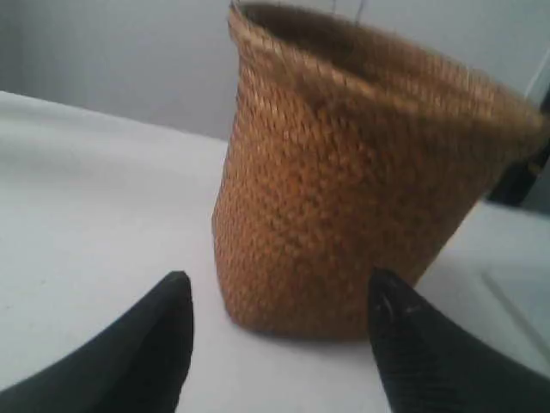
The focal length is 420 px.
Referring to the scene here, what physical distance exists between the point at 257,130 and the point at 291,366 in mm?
196

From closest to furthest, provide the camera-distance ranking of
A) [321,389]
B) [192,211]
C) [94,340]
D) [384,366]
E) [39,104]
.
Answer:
[94,340] < [384,366] < [321,389] < [192,211] < [39,104]

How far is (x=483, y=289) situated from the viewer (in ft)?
1.79

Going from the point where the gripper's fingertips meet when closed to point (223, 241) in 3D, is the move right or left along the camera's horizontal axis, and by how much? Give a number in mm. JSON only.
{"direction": "left", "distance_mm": 44}

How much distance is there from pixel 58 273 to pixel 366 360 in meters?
0.28

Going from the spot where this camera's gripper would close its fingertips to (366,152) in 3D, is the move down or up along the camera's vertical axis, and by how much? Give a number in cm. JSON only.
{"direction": "up", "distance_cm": 5.3}

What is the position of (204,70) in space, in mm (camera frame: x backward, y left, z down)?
(-876, 143, -240)

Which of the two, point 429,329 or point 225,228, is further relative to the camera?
point 225,228

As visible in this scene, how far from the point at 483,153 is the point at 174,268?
28.9 cm

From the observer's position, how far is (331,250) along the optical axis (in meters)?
0.30

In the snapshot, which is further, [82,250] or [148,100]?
[148,100]

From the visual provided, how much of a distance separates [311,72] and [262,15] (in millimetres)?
159

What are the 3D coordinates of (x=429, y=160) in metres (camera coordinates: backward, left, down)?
(-0.253, -0.093, -0.016)

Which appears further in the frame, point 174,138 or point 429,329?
point 174,138

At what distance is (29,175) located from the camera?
48.1 cm

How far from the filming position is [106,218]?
1.474 feet

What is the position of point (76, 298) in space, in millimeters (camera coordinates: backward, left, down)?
(-344, 159, 90)

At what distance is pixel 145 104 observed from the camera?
0.89m

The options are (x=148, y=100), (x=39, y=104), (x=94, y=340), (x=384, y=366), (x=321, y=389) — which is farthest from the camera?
(x=148, y=100)

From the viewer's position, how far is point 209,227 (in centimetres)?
48.9

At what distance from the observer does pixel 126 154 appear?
595 millimetres

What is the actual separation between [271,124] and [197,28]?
635 millimetres

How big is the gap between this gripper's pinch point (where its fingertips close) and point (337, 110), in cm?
15.2

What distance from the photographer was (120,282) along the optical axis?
37.5cm

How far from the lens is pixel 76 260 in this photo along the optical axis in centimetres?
38.3

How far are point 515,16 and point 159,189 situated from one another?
872 mm

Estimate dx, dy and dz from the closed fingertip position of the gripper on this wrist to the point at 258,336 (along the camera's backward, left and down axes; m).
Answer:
(-0.246, 0.015, 0.097)
